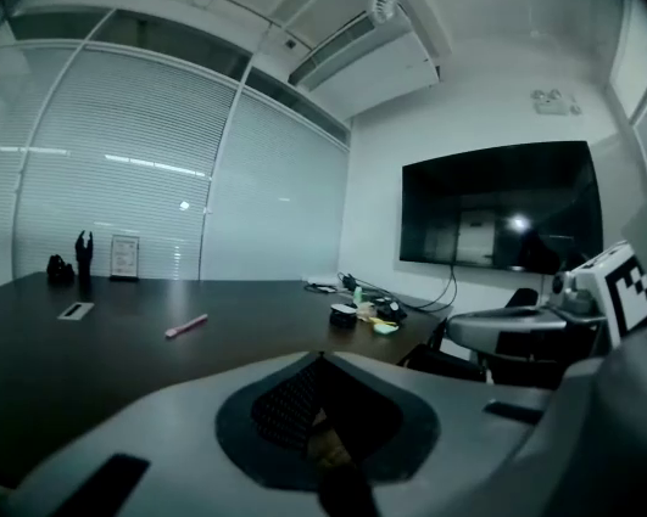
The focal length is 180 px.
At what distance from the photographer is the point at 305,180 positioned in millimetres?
1587

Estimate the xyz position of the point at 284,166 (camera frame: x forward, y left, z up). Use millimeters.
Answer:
(1433, 323, 778)

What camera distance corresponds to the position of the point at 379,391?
0.199 feet

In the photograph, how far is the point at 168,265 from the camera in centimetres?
94.5

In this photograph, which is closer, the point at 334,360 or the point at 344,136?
the point at 334,360

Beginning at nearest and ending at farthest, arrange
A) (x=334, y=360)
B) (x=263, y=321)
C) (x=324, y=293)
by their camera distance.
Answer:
(x=334, y=360)
(x=263, y=321)
(x=324, y=293)

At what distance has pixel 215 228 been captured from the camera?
44.31 inches

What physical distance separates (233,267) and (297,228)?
25.01 inches

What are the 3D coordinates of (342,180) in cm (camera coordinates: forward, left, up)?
(191.7, -21.4, 85.1)

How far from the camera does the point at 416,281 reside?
4.279 ft

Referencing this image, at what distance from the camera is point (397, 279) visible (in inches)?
56.09

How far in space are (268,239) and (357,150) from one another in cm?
142.1

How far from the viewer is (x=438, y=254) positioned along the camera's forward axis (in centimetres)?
108.3

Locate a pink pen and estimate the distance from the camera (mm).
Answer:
(188, 326), 456 mm

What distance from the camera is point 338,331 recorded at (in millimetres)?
626

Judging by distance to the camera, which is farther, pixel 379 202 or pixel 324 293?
pixel 379 202

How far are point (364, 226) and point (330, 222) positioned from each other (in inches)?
13.66

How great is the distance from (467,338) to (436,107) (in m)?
1.97
